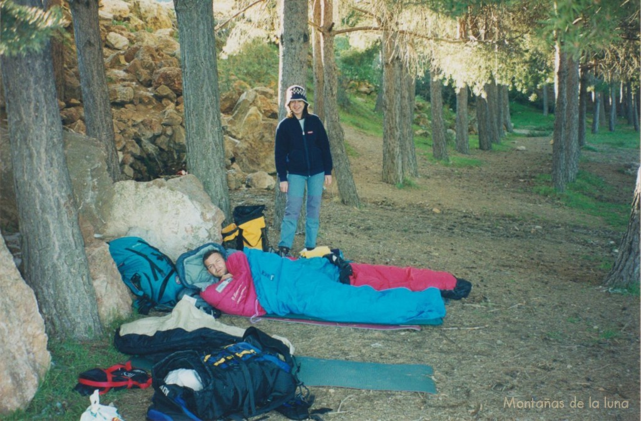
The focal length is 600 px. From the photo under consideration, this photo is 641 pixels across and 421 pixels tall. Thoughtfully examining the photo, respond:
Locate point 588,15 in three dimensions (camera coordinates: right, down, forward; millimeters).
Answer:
(1824, -1324, 4074)

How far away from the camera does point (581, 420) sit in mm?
3559

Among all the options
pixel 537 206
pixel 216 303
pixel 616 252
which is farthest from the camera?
pixel 537 206

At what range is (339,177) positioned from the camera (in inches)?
415

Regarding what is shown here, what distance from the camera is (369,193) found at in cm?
1246

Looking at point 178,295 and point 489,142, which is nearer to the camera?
point 178,295

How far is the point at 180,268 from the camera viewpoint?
5.42 m

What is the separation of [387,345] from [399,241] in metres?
3.73

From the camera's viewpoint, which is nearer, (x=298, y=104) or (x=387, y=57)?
(x=298, y=104)

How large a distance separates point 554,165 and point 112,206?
1136cm

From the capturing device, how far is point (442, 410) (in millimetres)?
3676

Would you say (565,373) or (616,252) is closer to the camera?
(565,373)

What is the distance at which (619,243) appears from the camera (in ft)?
31.0

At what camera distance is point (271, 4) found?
10070 millimetres

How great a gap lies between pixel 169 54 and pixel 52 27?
11.3m

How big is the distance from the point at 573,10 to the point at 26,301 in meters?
3.79

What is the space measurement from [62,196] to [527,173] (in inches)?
630

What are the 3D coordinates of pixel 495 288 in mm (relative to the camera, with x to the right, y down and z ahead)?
(1825, 816, 6250)

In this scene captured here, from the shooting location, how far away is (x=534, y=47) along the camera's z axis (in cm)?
1236

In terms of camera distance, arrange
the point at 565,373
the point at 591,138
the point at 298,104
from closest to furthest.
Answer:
the point at 565,373
the point at 298,104
the point at 591,138

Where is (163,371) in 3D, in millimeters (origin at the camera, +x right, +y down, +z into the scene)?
(-951, 980, 3635)

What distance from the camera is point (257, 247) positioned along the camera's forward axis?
642 centimetres

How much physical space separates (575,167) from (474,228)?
729cm
